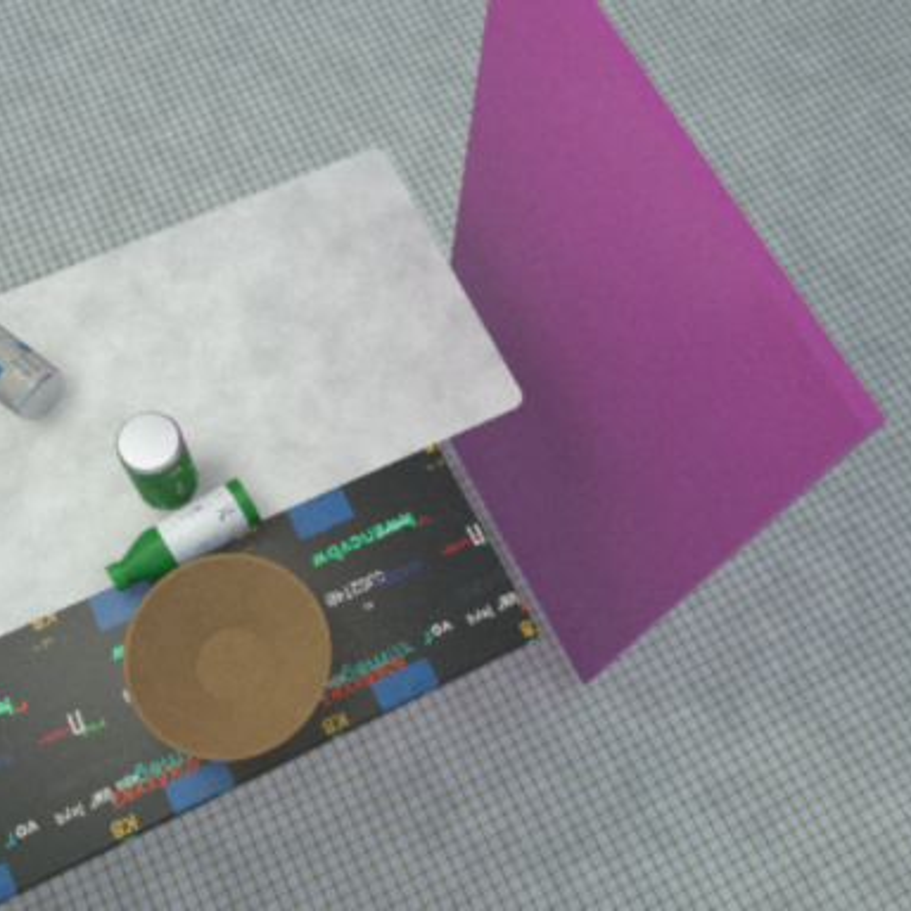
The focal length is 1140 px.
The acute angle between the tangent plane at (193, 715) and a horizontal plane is 39°.
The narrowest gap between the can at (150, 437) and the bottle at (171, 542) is 1.2 cm.
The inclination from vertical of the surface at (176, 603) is 49°.
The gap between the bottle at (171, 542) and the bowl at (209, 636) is 1.5 cm.
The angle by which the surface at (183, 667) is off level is 36°.
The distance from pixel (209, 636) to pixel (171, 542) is 10.6 cm.
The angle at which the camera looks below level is 69°.
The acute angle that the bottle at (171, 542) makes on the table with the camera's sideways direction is 34°.
